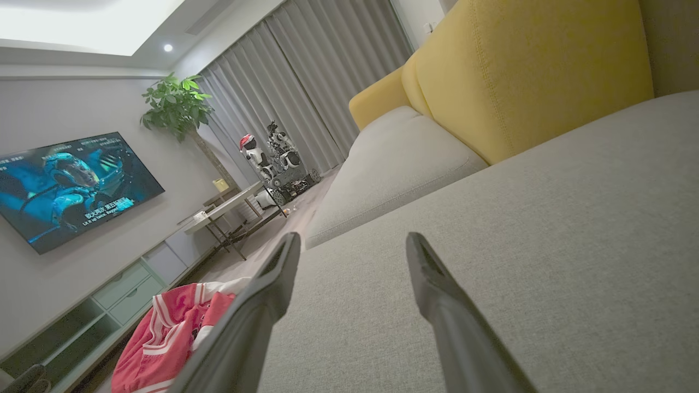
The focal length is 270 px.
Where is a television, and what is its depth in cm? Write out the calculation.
Position in the image: (71, 186)
Edge pixels: (53, 145), (94, 227)
Size in the image = √((94 − 53)² + (227 − 145)²) = 92 px
True size ≈ 73.3 cm
Distance = focal length × true size / size in the image = 270 × 73.3 / 92 = 215.1 cm
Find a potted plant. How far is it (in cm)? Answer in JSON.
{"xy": [175, 104], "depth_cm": 300.4}
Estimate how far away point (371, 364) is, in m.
0.25
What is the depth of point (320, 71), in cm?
348.7
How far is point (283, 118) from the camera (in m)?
3.78
